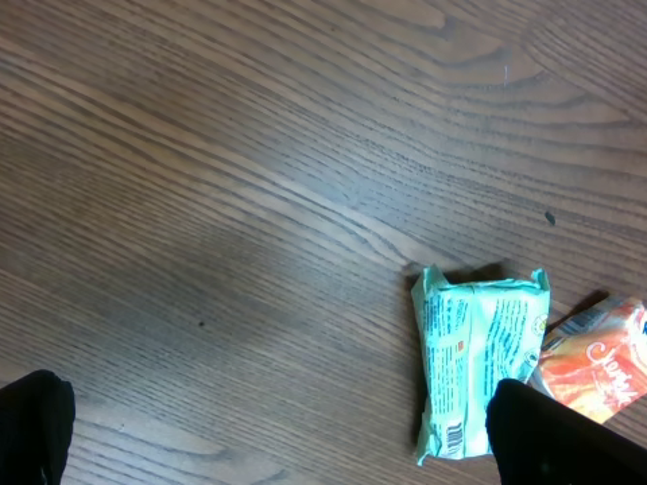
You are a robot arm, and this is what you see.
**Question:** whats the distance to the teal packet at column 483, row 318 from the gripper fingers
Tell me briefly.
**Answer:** The teal packet at column 483, row 318 lies roughly 18.3 cm from the fingertips.

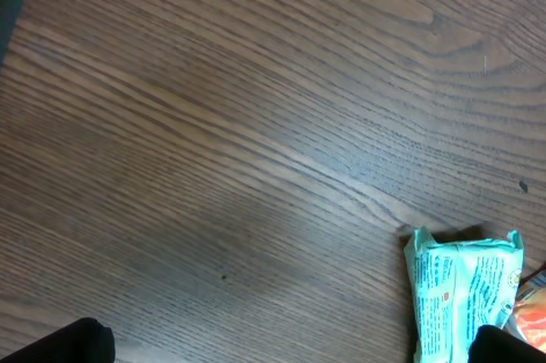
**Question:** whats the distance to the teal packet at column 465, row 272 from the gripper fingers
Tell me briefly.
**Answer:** The teal packet at column 465, row 272 lies roughly 17.6 cm from the fingertips.

